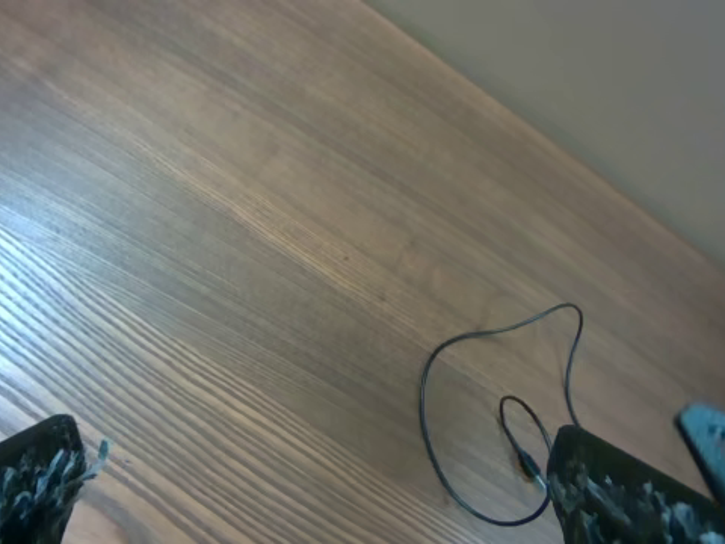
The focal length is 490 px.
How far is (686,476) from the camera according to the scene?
21.95 inches

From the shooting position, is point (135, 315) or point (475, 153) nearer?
point (135, 315)

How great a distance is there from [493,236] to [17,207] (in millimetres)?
469

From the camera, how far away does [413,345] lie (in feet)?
1.539

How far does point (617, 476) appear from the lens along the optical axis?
7.9 centimetres

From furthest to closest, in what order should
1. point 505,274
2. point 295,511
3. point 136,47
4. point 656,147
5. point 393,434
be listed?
point 656,147 → point 505,274 → point 136,47 → point 393,434 → point 295,511

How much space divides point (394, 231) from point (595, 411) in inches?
11.26

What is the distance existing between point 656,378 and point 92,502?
0.597 metres

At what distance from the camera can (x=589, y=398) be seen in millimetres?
540

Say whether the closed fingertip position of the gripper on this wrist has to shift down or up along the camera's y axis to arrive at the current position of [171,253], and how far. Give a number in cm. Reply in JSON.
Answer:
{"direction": "up", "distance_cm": 5.0}

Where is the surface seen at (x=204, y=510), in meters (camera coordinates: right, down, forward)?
(-0.113, 0.169, 0.339)

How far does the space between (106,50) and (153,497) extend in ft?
1.313

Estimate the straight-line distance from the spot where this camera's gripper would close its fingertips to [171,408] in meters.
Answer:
0.300

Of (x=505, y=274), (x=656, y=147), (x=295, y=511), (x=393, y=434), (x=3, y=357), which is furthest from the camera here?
(x=656, y=147)

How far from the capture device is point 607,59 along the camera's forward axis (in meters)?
0.608

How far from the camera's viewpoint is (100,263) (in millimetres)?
371

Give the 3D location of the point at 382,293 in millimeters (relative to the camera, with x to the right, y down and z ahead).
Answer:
(19, 21, 477)

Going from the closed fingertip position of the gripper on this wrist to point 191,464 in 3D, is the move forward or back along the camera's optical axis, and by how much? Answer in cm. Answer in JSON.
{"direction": "forward", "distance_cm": 25.1}

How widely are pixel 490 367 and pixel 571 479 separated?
1.379 ft

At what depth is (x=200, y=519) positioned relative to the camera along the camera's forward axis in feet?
1.102

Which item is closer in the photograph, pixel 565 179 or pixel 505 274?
pixel 505 274

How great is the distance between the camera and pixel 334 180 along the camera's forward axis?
0.505 m

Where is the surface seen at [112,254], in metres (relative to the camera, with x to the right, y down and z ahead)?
(-0.201, -0.014, 0.378)

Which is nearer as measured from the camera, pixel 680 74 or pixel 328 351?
pixel 328 351

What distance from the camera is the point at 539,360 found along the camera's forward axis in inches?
20.89

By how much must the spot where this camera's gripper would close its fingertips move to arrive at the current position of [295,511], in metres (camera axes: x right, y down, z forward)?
(-0.042, 0.147, 0.271)

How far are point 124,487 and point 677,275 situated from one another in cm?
71.5
